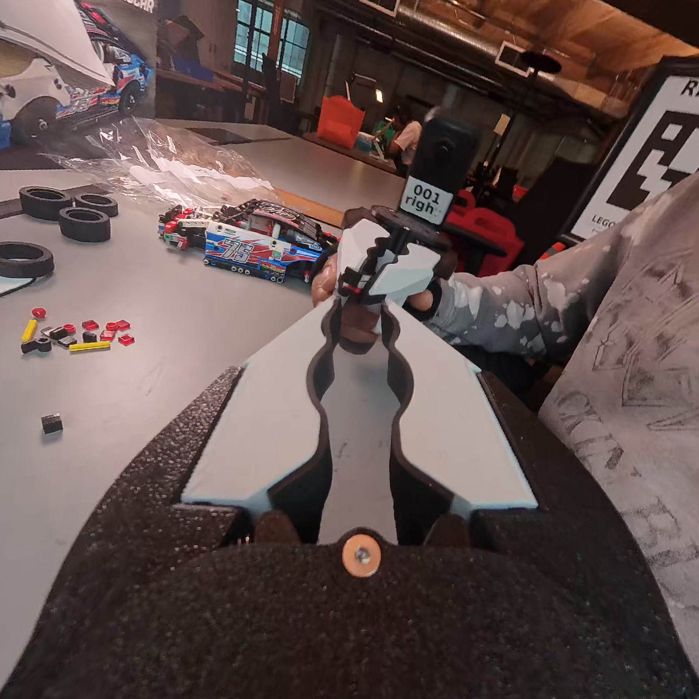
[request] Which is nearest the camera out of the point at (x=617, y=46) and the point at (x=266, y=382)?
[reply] Closer: the point at (x=266, y=382)
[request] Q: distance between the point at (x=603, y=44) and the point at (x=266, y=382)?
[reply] 699.8 cm or so.
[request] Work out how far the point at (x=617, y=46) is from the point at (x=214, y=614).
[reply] approx 698.8 cm
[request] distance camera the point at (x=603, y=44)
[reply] 438.4 cm from the camera.
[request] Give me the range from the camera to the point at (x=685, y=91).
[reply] Estimated at 49.7 cm.
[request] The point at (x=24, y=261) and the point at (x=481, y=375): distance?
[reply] I'd say 37.0 cm.
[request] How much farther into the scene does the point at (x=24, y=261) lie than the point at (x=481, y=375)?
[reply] Estimated 19.6 cm.
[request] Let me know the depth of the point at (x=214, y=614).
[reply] Around 4.8 cm.
